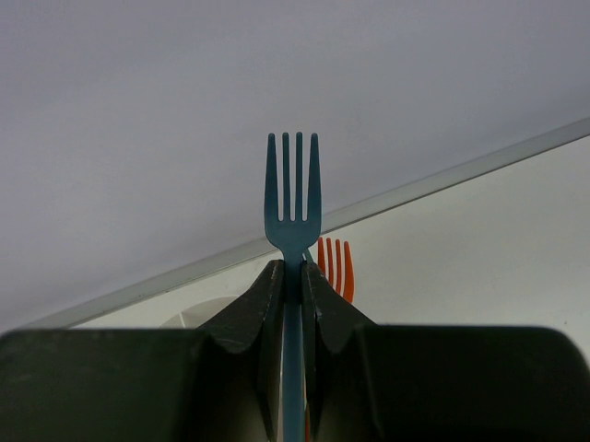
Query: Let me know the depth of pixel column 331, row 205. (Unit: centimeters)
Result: 39.9 centimeters, roughly.
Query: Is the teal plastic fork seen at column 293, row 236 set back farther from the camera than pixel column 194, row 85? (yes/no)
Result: No.
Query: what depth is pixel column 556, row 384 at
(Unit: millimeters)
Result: 31 millimeters or so.
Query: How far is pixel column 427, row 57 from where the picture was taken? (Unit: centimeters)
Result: Pixel column 427, row 57 sits about 29.4 centimeters away.
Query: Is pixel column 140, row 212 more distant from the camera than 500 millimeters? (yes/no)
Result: No.
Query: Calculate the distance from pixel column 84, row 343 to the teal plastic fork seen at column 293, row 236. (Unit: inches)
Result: The distance is about 4.5 inches.
